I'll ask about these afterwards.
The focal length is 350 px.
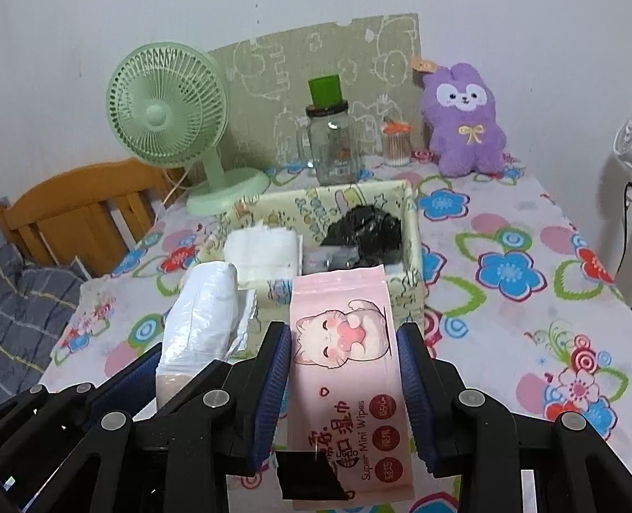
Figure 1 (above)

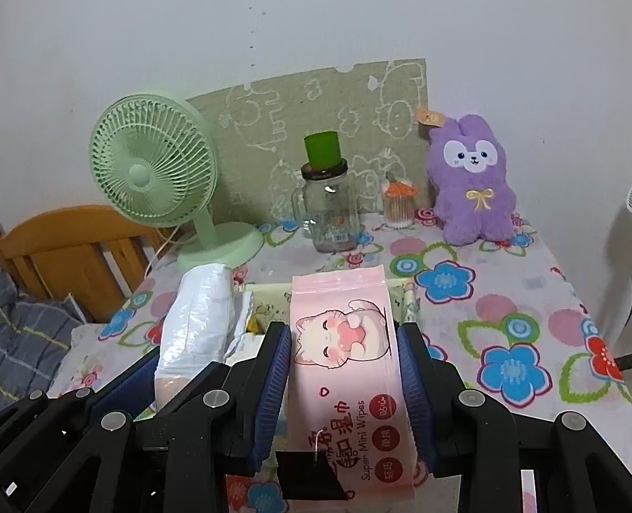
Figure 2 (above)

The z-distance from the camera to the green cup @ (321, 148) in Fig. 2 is 48.7 cm.
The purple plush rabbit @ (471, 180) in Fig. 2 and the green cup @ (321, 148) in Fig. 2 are 23.4 cm apart.
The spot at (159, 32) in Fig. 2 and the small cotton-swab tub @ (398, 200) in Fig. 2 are 56.6 cm apart.
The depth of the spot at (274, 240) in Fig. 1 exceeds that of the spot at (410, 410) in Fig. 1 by 21.7 cm.
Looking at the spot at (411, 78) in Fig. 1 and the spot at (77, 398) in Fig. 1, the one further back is the spot at (411, 78) in Fig. 1.
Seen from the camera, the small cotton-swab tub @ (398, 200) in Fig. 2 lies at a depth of 55.9 cm.
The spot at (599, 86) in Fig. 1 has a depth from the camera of 49.4 cm.
